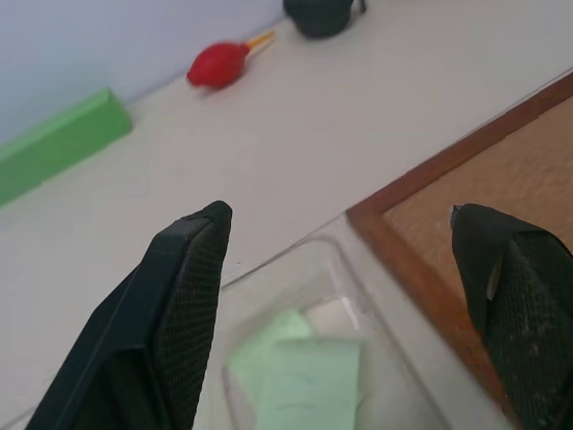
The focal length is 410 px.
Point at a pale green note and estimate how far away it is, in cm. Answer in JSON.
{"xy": [248, 363], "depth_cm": 23.0}
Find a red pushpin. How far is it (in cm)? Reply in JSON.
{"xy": [218, 66], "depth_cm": 47.2}
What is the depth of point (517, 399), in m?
0.073
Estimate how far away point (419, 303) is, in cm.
22.0
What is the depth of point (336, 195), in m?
0.302
